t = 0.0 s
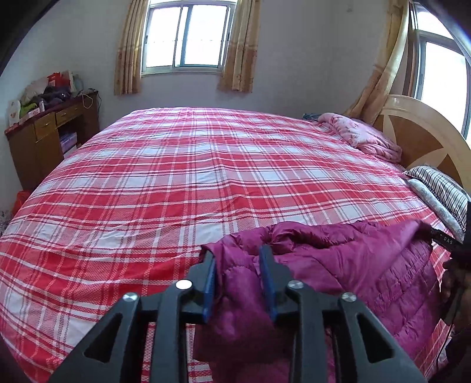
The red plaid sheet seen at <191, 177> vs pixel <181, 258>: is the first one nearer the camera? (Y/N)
N
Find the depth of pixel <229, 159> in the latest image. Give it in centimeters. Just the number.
48.7
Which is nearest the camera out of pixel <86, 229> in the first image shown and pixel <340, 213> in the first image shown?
pixel <86, 229> in the first image shown
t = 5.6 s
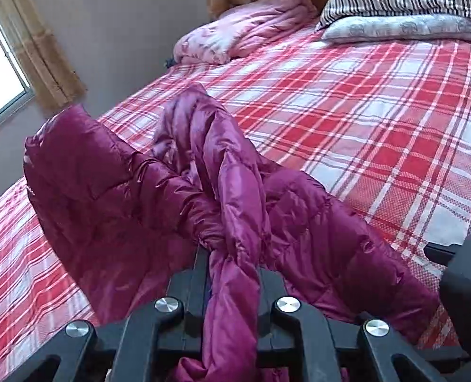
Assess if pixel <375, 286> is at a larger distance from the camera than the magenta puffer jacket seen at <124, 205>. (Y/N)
Y
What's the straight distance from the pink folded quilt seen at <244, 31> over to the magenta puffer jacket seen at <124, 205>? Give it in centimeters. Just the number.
100.5
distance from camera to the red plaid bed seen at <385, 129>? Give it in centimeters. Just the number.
35.5
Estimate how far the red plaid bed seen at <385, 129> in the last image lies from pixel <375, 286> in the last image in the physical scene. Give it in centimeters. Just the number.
24.8
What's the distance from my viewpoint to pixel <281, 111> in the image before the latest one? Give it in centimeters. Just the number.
194.7
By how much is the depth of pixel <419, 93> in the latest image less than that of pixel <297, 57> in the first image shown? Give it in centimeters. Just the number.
114.1
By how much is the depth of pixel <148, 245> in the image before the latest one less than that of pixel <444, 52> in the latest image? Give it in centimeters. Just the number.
19.3
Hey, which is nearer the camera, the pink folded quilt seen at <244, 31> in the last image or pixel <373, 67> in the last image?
pixel <373, 67> in the last image
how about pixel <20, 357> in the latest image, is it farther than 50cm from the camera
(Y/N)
N
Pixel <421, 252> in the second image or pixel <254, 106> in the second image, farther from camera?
pixel <254, 106> in the second image
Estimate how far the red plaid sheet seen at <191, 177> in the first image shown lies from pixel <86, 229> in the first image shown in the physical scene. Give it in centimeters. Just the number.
25.4
